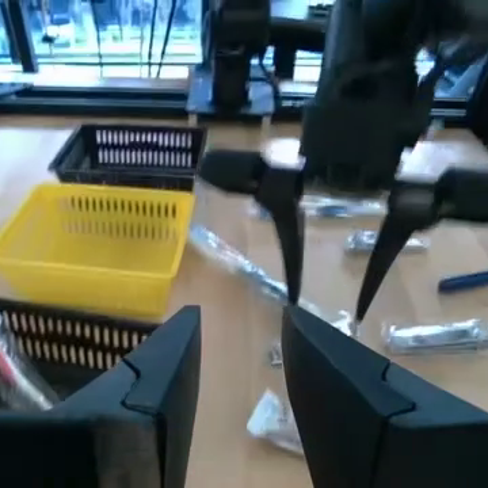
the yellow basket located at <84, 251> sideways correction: 122 millimetres left
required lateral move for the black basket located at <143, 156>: left
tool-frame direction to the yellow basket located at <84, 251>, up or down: down
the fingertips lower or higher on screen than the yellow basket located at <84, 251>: lower
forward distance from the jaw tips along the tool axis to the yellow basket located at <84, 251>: 300 millimetres
